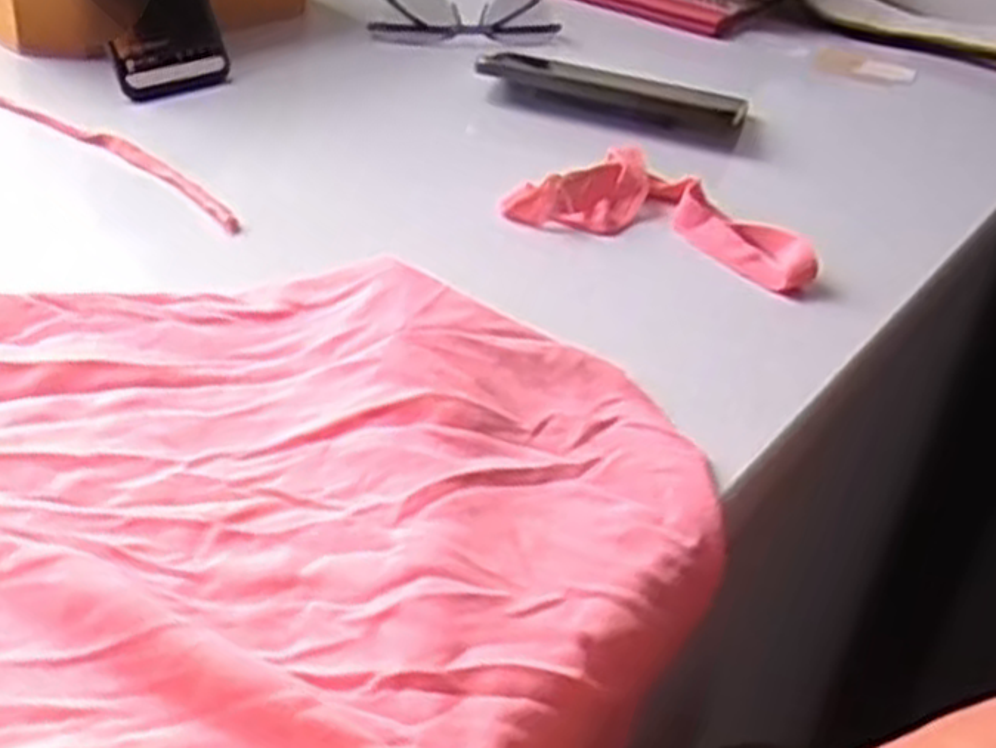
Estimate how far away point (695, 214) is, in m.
0.559
